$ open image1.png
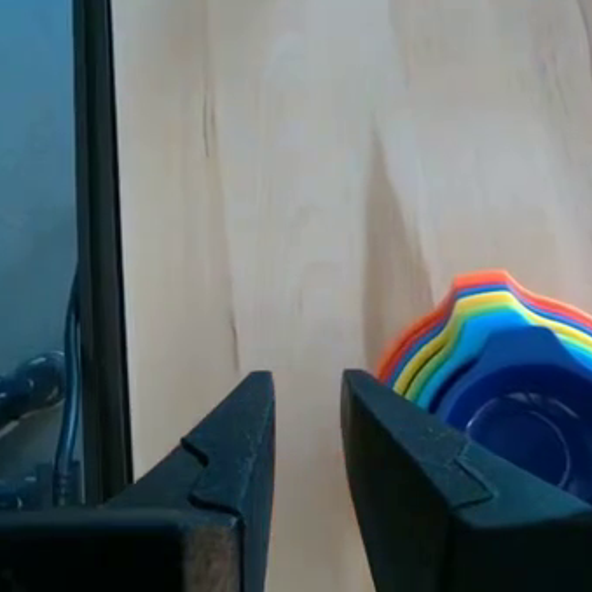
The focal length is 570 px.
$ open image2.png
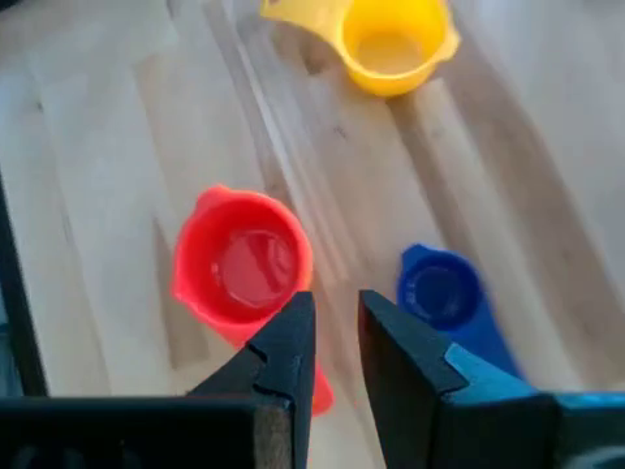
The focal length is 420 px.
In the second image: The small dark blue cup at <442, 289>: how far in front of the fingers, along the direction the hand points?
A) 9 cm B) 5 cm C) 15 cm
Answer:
C
